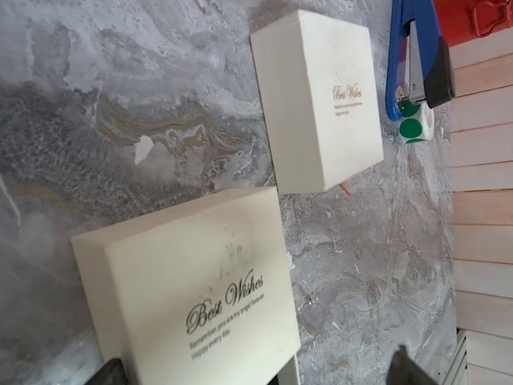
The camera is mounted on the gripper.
whats the distance gripper tips -> the cream cardboard drawer box at (313, 61)
(in mm)
Approx. 139 mm
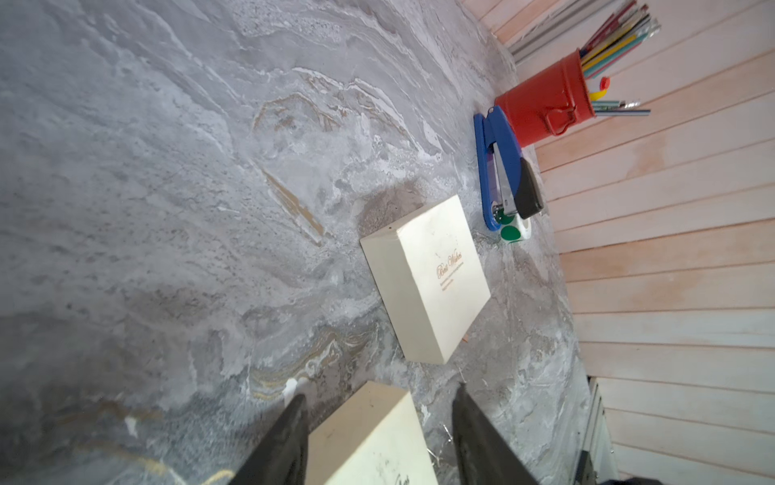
whats the distance gripper tips -> the cream cardboard drawer box at (421, 253)
(in mm)
Approx. 101 mm
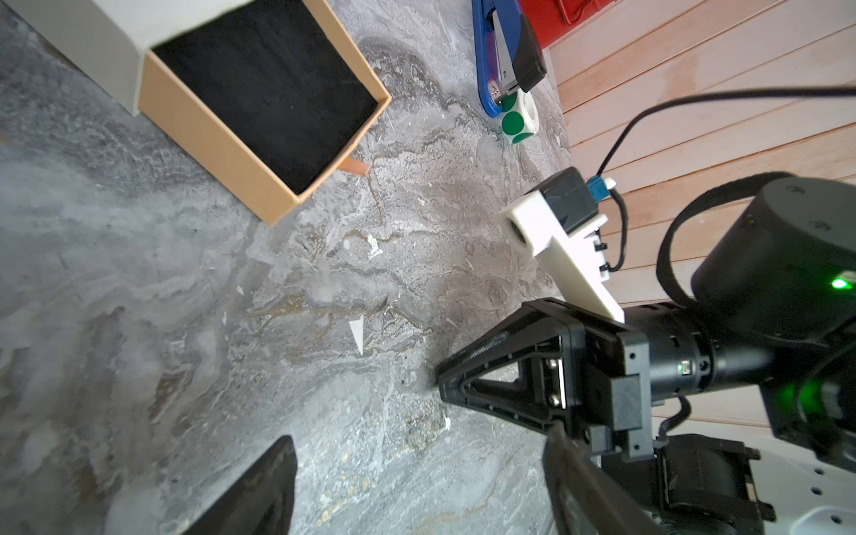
whats the distance gripper tips -> the blue stapler
(in mm)
Approx. 342 mm
